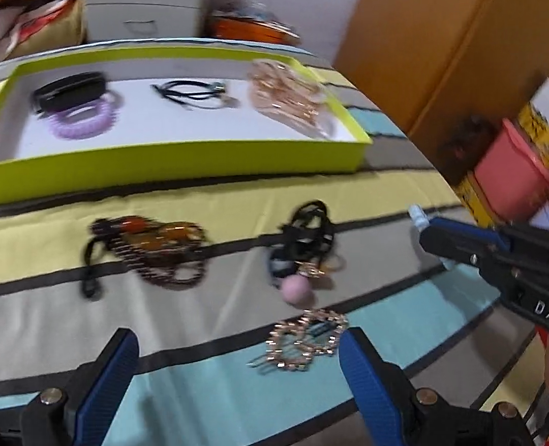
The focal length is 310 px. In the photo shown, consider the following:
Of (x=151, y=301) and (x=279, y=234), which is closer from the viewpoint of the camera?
(x=151, y=301)

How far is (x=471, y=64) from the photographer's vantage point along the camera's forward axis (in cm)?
59.2

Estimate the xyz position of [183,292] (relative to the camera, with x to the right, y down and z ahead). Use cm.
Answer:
(-4.4, 3.4, 14.6)

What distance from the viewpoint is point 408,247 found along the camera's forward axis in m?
0.221

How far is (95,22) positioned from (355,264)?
3.502 feet

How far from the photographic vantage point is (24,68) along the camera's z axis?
185 mm

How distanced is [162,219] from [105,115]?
103 millimetres

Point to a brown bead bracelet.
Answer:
(151, 248)

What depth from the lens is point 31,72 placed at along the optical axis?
0.193 m

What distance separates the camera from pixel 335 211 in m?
0.217

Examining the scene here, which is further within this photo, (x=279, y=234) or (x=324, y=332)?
(x=279, y=234)

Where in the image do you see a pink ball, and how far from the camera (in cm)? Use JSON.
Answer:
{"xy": [296, 289], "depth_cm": 15.6}

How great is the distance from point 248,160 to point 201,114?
7.7 centimetres

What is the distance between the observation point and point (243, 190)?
20.1 cm

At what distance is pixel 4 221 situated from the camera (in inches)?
5.11

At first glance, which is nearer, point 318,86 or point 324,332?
point 324,332

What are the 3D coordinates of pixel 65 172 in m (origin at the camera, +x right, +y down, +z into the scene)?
(-0.113, -0.030, 0.142)

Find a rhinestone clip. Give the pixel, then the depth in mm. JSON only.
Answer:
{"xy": [305, 340], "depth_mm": 149}

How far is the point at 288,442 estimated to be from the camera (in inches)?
4.53

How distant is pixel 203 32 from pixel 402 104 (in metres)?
0.789
